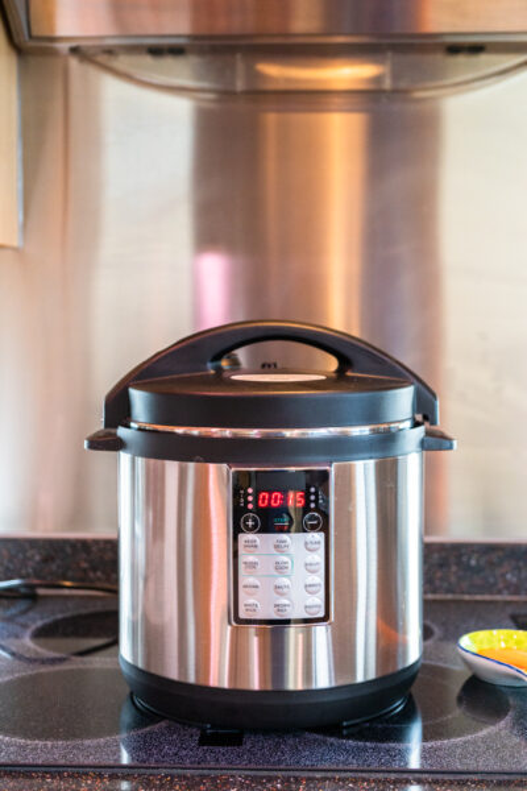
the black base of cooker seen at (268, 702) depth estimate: 40.8 in
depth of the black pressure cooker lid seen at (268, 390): 40.1 in
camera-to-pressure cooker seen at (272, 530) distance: 40.3 in
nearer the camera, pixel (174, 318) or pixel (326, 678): Pixel (326, 678)
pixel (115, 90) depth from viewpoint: 56.2 in
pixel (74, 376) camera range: 57.0 in
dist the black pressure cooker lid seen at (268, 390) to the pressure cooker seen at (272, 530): 4.3 in
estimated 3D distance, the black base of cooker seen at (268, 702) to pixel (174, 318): 20.8 in
